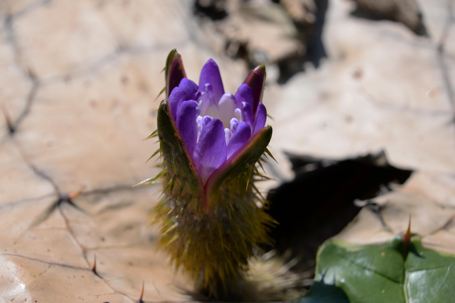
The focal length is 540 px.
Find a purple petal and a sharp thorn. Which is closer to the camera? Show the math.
Purple petal: at (210, 149), depth ≈ 15.7 cm
Sharp thorn: at (407, 239), depth ≈ 18.5 cm
Depths: 15.7 < 18.5
Closer to the camera: purple petal
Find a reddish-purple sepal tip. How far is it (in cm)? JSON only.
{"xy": [256, 84], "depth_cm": 17.7}
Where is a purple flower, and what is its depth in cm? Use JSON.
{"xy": [215, 115], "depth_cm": 17.7}
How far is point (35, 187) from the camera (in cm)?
20.4
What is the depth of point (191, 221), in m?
0.175
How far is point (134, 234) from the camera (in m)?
0.219
